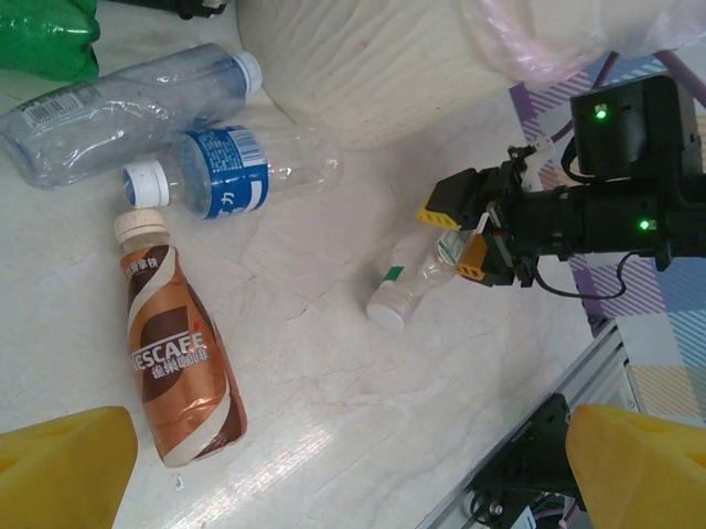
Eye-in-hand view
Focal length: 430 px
<question>What lateral correction lines the TCP up with the brown-labelled bottle at (178, 358)?</question>
<answer>Roughly 102 mm to the left.</answer>
<question>hmm, the blue-labelled bottle at (237, 183)... left of my hand or right?</question>
<answer>For the blue-labelled bottle at (237, 183), it's left.</answer>
<question>Tell me whether the jaws would still fall short of the brown-labelled bottle at (178, 358) once pushed 100 mm along their axis. (yes/no)</question>
<answer>yes</answer>
<question>How far forward must the end effector still travel before its fingertips draw even with the blue-labelled bottle at (237, 183)?</question>
<answer>223 mm from the fingertips.</answer>
